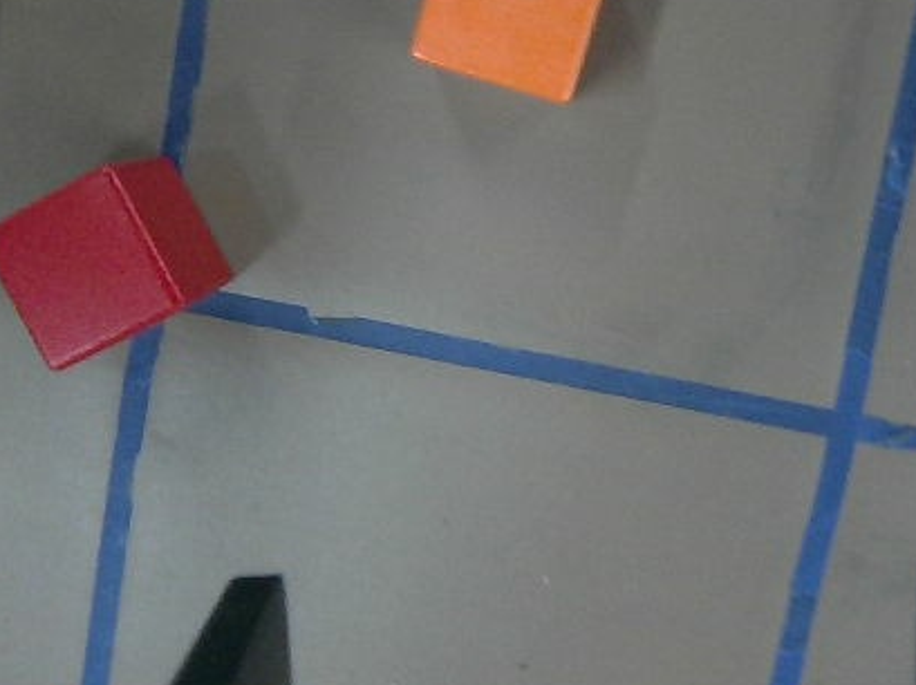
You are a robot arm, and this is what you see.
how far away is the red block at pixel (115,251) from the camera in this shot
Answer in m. about 0.313 meters
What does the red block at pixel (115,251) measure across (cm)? about 6.3 centimeters
